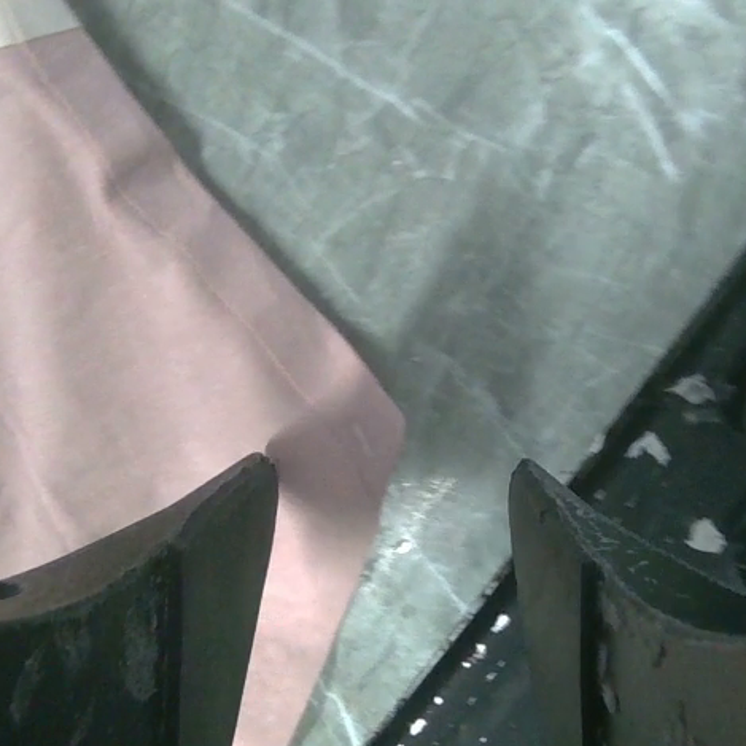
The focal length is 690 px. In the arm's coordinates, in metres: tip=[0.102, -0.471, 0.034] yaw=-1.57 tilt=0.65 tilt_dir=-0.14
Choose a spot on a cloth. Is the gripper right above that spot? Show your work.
Cloth: at (34, 341)
Where the gripper would land: (385, 440)
Offset right in the image: about -0.079 m
Offset up in the image: about 0.025 m
Image right, in the arm's axes = (cos(yaw), sin(yaw)) = (cos(-1.57), sin(-1.57)) = (0.001, -1.000)
Image up, in the arm's axes = (-sin(yaw), cos(yaw)) = (1.000, 0.001)
Move = offset right * image right + offset up * image up = -0.079 * (0.001, -1.000) + 0.025 * (1.000, 0.001) = (0.025, 0.079) m
Goal = tip + move = (0.102, -0.471) + (0.025, 0.079) = (0.127, -0.392) m
Distance to move = sqrt(0.025^2 + 0.079^2) = 0.083 m
Lined up (within 0.02 m)? 0.083 >= 0.02, so no
